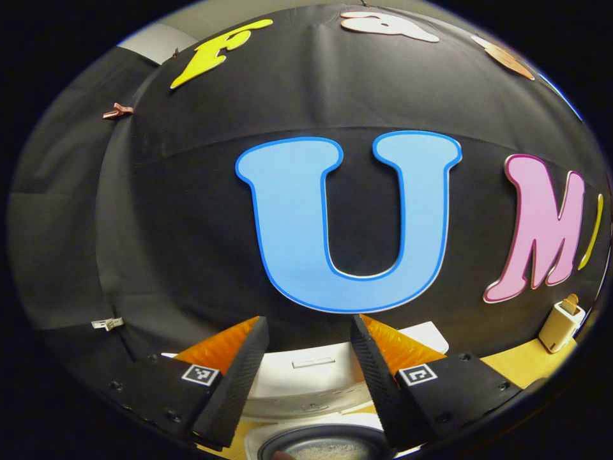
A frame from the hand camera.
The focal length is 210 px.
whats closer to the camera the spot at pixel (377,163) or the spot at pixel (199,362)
the spot at pixel (199,362)
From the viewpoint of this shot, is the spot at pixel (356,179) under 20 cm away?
no
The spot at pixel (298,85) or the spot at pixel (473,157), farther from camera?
the spot at pixel (298,85)
